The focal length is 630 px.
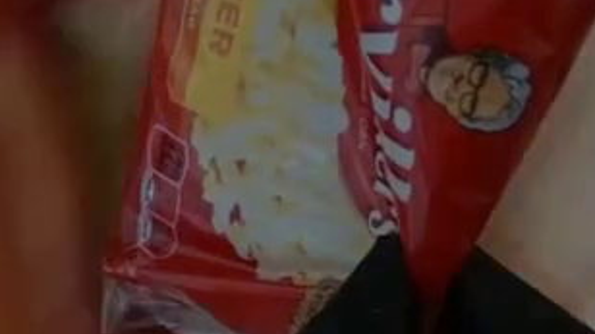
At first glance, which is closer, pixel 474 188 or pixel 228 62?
pixel 474 188

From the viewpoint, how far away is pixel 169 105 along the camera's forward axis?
13.5 centimetres

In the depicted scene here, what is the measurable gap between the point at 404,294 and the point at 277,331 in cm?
5.6

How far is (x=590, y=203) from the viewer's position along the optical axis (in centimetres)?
24.6

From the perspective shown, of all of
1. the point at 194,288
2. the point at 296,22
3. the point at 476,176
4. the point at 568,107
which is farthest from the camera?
the point at 568,107

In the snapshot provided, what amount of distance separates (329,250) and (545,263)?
0.546ft

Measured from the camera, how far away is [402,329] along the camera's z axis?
0.236ft

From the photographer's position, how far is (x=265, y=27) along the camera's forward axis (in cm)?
12.1

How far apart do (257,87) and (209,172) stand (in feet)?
0.071

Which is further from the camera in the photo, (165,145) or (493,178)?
(165,145)

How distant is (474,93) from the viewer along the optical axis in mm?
80

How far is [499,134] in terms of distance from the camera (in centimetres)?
8.1

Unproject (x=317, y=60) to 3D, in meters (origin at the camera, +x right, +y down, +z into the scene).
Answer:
(0.004, -0.020, 0.118)

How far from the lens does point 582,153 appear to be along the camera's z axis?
24.5 cm

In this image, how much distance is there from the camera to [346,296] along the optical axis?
8.0 centimetres

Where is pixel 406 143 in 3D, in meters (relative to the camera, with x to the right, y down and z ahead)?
(0.015, -0.003, 0.085)

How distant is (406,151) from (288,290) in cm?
5.4
